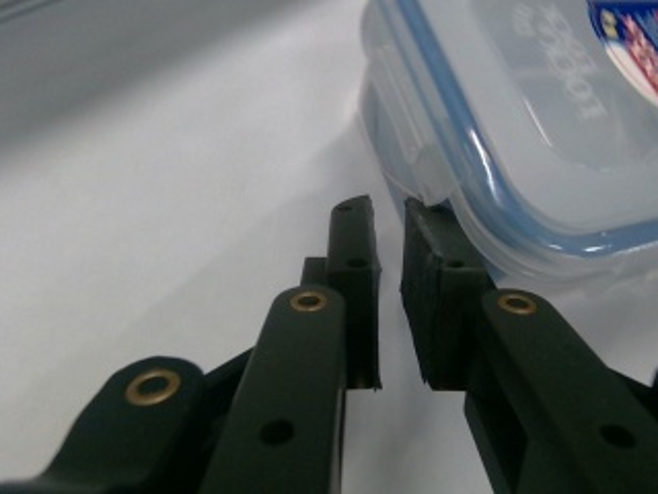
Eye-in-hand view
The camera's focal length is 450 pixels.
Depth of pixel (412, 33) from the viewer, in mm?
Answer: About 85 millimeters.
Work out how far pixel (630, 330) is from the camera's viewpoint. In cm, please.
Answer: Its depth is about 12.5 centimeters.
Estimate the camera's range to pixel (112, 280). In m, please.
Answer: Somewhere near 0.114 meters.
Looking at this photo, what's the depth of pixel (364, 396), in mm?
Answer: About 111 millimeters from the camera.
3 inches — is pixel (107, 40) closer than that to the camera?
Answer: No
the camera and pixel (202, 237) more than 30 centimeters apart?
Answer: No
